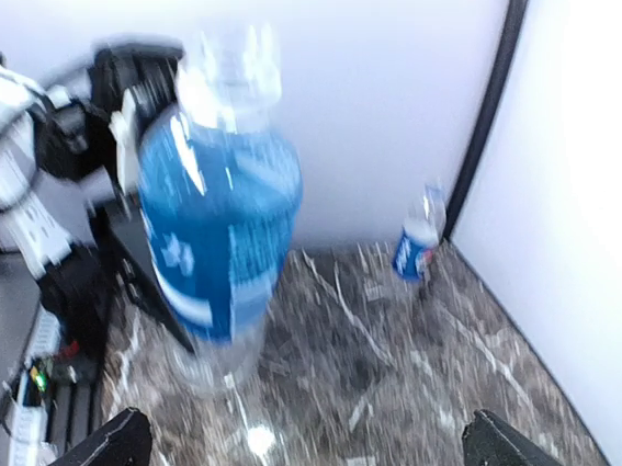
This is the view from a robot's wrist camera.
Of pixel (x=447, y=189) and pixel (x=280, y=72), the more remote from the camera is pixel (x=447, y=189).
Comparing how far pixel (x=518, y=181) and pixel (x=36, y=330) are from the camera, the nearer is pixel (x=36, y=330).
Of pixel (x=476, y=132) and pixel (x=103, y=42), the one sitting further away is pixel (x=476, y=132).
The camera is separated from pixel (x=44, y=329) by 47.0 cm.
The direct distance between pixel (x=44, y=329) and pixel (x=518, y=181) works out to 88.2 cm.
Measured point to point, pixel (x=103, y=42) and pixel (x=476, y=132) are 72.2 cm apart.
